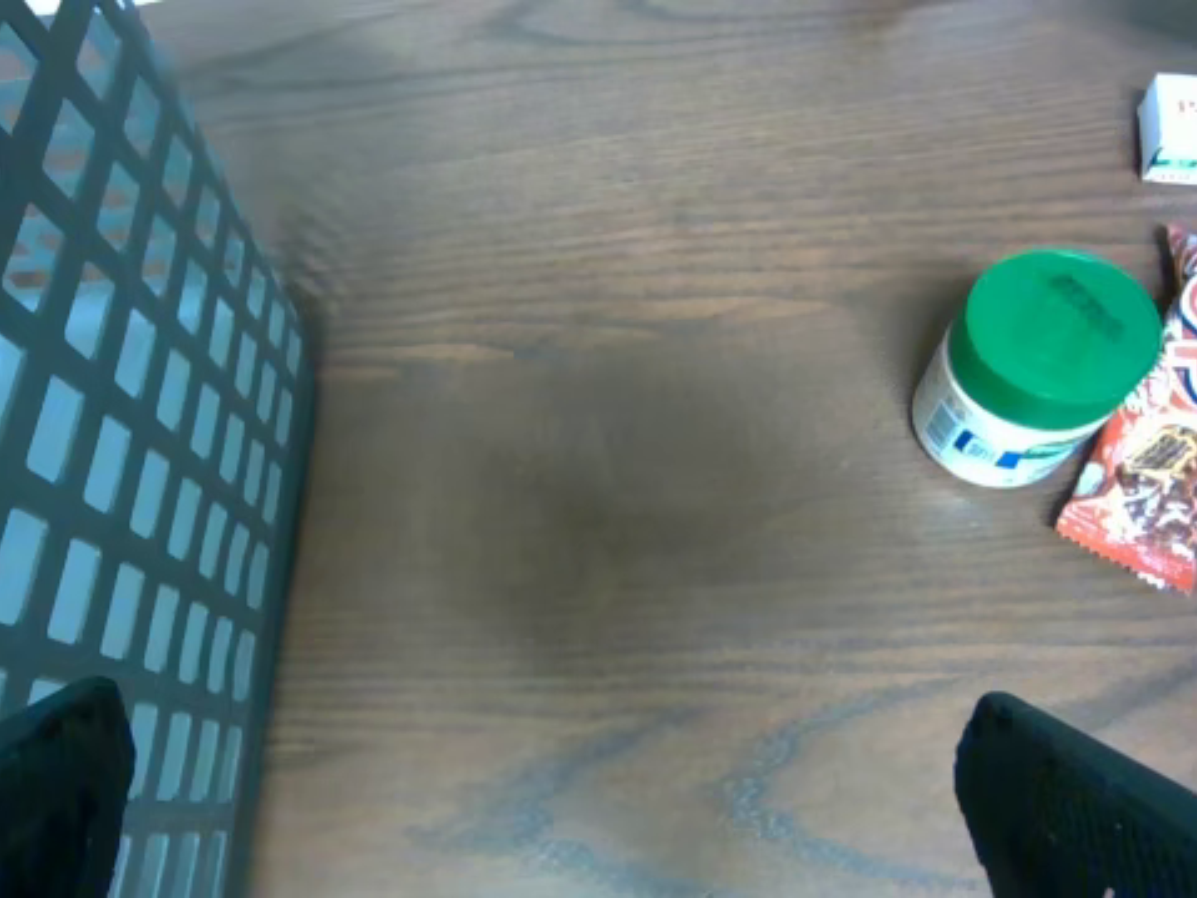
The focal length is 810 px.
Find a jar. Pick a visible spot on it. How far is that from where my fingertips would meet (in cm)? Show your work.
Where the fingertips would meet: at (552, 737), depth ≈ 9.5 cm
Jar: at (1043, 360), depth ≈ 28.6 cm
Forward = object depth - fingertip depth = 28.6 - 9.5 = 19.1 cm
Right of the fingertips ≈ 17.3 cm
Down from the fingertips ≈ -6.6 cm
Distance = sqrt(forward^2 + right^2 + down^2) = sqrt(19.1^2 + 17.3^2 + (-6.6)^2) = 26.6 cm
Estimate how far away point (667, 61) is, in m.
0.485
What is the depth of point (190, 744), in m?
0.270
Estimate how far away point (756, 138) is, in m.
0.452
